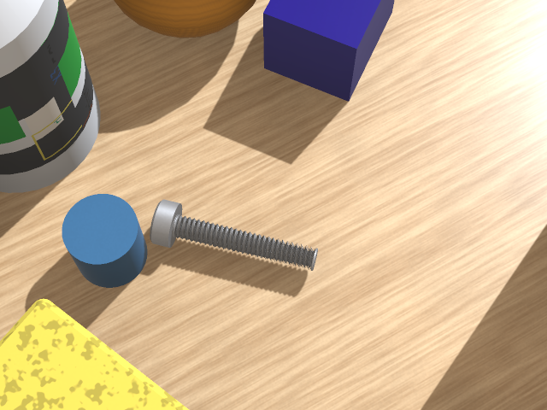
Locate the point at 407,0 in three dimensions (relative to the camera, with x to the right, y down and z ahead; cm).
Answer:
(5.1, -7.8, 34.9)

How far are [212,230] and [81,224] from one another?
4.2cm

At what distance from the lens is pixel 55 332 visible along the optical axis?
260 mm

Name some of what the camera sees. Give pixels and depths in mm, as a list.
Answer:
- bolt (223, 237): 300 mm

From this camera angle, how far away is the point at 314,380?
0.29 m

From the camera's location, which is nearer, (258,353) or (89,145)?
(258,353)

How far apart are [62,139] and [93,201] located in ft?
0.08

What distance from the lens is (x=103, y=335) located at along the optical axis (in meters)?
0.30

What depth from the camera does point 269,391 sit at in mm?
291

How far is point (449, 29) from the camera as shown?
0.34m

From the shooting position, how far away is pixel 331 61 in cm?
31.4

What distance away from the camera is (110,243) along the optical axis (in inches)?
11.23

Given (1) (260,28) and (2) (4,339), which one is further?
(1) (260,28)

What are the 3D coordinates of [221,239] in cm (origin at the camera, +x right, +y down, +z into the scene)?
(-1.7, 1.1, 30.1)

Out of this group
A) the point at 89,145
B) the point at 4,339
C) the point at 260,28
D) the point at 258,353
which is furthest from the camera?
the point at 260,28

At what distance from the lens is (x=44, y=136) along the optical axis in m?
0.29

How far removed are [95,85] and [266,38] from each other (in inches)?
2.60

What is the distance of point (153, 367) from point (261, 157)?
0.270ft
